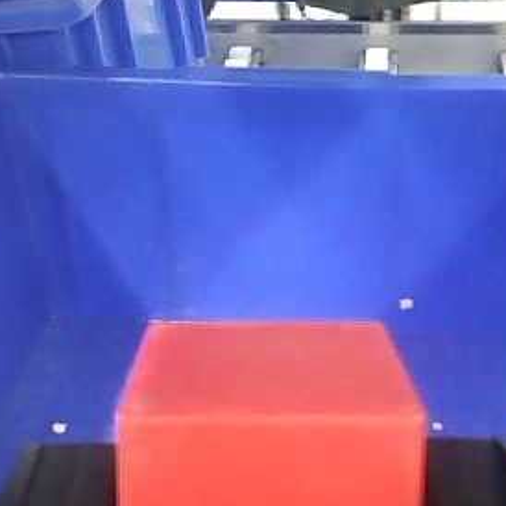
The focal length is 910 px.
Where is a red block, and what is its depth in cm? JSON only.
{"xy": [272, 438], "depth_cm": 10.3}
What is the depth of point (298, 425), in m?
0.103
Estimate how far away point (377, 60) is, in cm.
93.3
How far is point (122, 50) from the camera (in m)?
0.602
